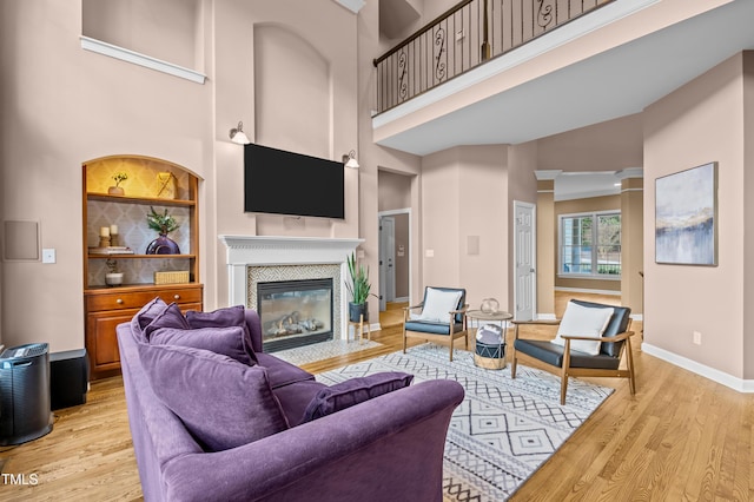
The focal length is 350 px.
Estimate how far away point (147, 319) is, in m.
2.120
